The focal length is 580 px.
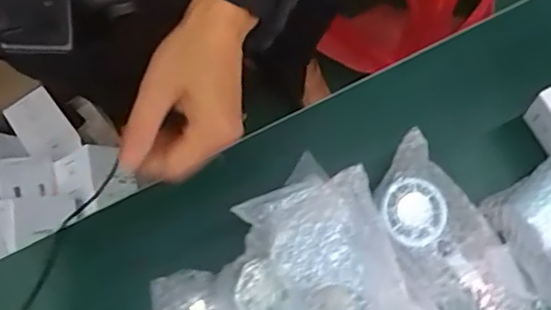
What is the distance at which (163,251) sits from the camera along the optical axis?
63.6 cm

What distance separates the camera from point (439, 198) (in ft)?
1.582

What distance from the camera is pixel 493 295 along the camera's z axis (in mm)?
462

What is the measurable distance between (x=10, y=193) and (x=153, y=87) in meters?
0.420

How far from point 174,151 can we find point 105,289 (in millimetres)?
257

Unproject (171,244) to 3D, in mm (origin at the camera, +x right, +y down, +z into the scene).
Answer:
(-112, 98, 642)

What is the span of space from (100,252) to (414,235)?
32.4cm

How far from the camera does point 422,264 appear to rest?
472 mm

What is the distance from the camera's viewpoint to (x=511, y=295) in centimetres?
47.9

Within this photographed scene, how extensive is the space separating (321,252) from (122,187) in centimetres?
40.7

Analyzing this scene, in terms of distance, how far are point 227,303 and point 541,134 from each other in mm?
330

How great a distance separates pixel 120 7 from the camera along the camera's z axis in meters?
0.416

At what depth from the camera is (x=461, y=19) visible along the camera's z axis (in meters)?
1.307

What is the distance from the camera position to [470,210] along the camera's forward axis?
49.5cm

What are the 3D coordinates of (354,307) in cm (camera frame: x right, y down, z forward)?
(5.9, 11.2, 41.9)

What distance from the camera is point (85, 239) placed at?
603 millimetres

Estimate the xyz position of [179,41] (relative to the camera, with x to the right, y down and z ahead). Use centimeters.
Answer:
(-6.6, -7.8, 40.7)
